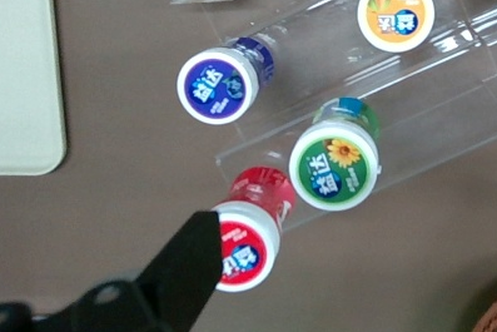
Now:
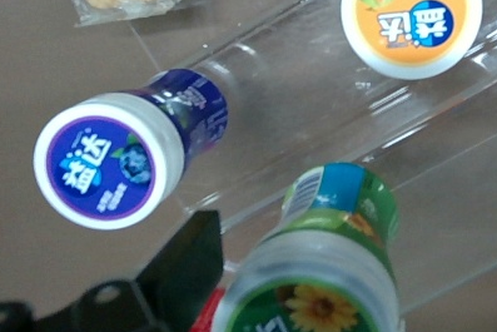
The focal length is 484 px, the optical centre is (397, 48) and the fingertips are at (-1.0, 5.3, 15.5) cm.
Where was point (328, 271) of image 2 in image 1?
[347, 135]
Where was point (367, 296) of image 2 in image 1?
[364, 148]
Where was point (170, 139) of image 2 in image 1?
[253, 75]
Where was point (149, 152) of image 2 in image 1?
[243, 81]
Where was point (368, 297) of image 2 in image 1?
[365, 148]
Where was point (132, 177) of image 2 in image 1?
[232, 95]
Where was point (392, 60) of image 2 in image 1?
[383, 40]
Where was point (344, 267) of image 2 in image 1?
[355, 134]
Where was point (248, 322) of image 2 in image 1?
[308, 155]
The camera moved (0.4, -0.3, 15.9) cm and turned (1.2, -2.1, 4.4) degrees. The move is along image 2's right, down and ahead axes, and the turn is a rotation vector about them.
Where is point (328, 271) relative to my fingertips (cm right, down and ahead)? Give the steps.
In image 1: (347, 135)
Lens distortion: small
Corrected for the turn = (347, 135) rotated by (-1.2, 2.1, -4.4) degrees = (372, 148)
Parallax in y = 148 - 271 = -123 px
Pixels from centre = 148 - 48 = 100 px
Depth = (focal length * move down - pixels from centre * move ahead) / parallax = (484 * (-0.3) - 100 * 15.9) / (-123) = (-145.2 - 1590) / (-123) = -1735.2 / (-123) = 14.1 cm
Right of the camera = (x - centre x) * depth / focal length = (328 - 397) * 14.1 / 484 = -2.0 cm
Down from the camera = (y - centre y) * depth / focal length = (271 - 48) * 14.1 / 484 = 6.5 cm
Offset = (right, down, depth) - fingertips = (-2.0, 6.5, 14.1) - (-1.0, 5.3, 15.5) = (-1.0, 1.2, -1.4) cm
Between the fingers? maybe
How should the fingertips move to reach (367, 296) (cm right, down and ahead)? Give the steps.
In image 1: (364, 148)
Lens distortion: small
Corrected for the turn = (364, 148) rotated by (-1.2, 2.1, -4.4) degrees = (390, 160)
Parallax in y = 160 - 296 = -136 px
Pixels from centre = 160 - 48 = 112 px
Depth = (focal length * move down - pixels from centre * move ahead) / parallax = (484 * (-0.3) - 112 * 15.9) / (-136) = (-145.2 - 1780.8) / (-136) = -1926 / (-136) = 14.2 cm
Right of the camera = (x - centre x) * depth / focal length = (367 - 397) * 14.2 / 484 = -0.9 cm
Down from the camera = (y - centre y) * depth / focal length = (296 - 48) * 14.2 / 484 = 7.3 cm
Offset = (right, down, depth) - fingertips = (-0.9, 7.3, 14.2) - (-1.0, 5.3, 15.5) = (0.1, 2.0, -1.3) cm
Between the fingers? maybe
